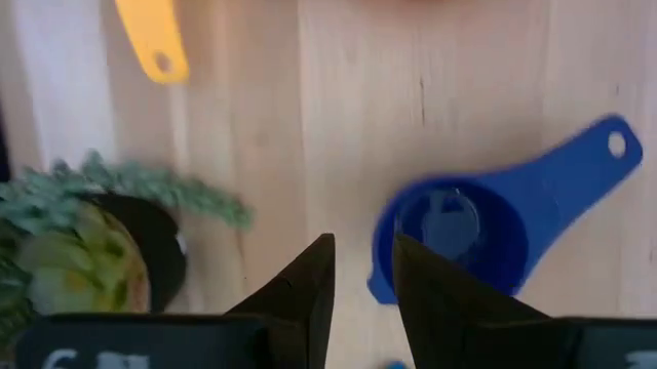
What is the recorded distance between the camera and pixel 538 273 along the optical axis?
196 mm

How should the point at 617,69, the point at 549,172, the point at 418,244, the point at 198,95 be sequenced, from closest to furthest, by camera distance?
the point at 418,244, the point at 549,172, the point at 617,69, the point at 198,95

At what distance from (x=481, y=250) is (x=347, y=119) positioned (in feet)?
0.351

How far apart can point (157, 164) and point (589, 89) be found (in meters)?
0.273

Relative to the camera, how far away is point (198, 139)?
22.7cm

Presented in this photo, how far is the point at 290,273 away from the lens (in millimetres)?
75

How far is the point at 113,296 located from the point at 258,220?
9.1 cm

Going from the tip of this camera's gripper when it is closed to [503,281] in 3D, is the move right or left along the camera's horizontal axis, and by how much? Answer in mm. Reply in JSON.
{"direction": "right", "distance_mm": 73}

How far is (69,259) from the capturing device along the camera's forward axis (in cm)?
17.0

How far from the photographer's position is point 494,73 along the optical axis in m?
0.186

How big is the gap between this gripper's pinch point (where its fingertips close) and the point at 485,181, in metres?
0.077

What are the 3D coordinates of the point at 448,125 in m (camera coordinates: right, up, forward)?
(0.068, 0.037, 0.195)

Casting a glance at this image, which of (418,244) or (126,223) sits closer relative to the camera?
(418,244)

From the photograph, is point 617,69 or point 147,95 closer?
point 617,69

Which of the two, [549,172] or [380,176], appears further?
[380,176]

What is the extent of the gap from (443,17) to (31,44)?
291 millimetres

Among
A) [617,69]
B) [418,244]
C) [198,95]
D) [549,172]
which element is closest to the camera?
[418,244]

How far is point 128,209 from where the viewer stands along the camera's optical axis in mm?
197

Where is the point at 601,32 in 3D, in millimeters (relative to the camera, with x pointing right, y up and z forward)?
(142, 82, 173)

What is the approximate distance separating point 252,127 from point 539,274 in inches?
7.84

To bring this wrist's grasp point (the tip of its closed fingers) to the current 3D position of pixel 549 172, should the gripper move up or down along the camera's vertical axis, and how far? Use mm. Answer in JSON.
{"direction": "up", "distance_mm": 26}

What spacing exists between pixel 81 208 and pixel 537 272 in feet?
0.862

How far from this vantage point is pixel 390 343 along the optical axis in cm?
21.9

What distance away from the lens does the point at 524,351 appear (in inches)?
1.71

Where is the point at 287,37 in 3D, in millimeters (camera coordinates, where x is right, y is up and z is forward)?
(-27, 94, 206)

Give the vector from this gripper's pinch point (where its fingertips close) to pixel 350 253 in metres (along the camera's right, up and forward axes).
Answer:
(0.002, -0.024, 0.107)

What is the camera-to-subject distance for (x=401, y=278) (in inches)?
3.61
